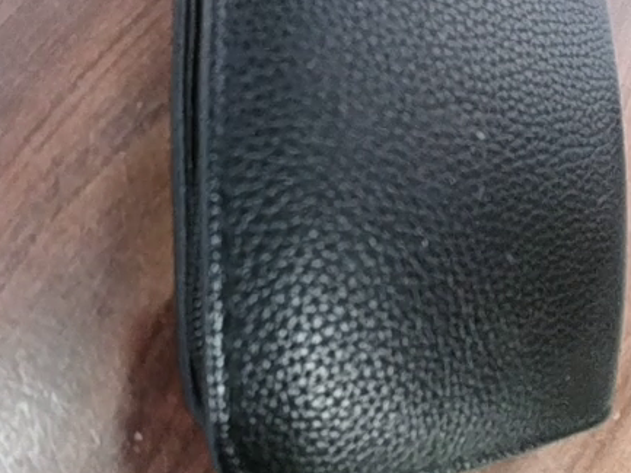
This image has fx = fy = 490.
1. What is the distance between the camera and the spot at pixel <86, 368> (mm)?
92
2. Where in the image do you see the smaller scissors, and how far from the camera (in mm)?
Not visible
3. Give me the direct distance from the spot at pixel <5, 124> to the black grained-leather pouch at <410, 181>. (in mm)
82
